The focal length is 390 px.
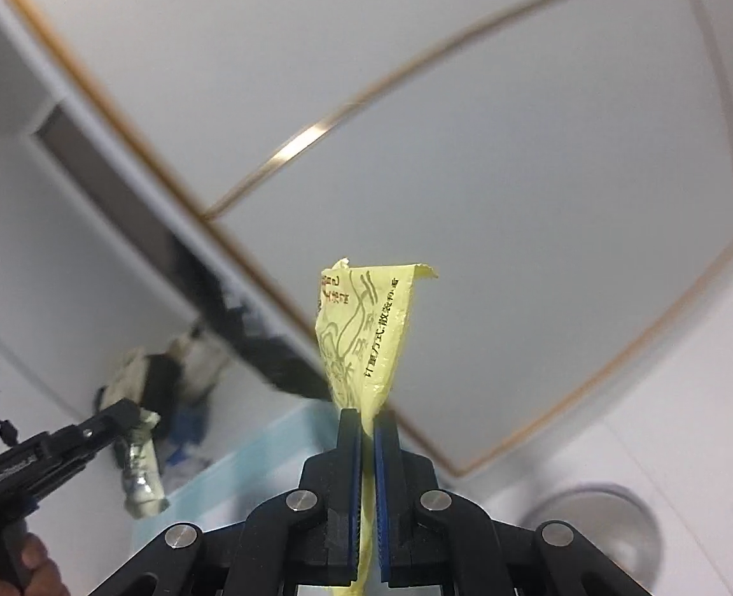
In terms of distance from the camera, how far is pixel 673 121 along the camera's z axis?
39.1cm

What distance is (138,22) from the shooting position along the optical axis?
0.25 meters

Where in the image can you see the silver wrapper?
(140, 472)

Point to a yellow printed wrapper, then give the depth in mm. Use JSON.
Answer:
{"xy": [365, 332], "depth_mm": 131}

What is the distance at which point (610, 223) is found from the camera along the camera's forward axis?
0.45 metres

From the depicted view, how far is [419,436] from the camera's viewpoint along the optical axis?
21.50 inches

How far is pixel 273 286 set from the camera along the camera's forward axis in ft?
1.31

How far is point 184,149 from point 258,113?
0.08m

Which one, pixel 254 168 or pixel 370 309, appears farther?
pixel 254 168

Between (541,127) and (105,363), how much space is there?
80.20 inches

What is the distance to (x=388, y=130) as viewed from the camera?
1.155ft

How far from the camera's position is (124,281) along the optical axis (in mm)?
2215

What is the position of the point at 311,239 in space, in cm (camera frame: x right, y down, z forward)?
(-5.5, -5.9, 38.5)

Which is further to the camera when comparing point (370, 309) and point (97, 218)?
point (97, 218)

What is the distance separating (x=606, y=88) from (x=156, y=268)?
9.164 ft

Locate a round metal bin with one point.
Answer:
(600, 533)

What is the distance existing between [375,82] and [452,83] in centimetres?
7.8

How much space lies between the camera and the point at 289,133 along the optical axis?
1.105 feet

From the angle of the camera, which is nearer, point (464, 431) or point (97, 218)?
point (464, 431)

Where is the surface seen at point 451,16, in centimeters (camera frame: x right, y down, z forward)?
(8.2, -27.8, 30.7)
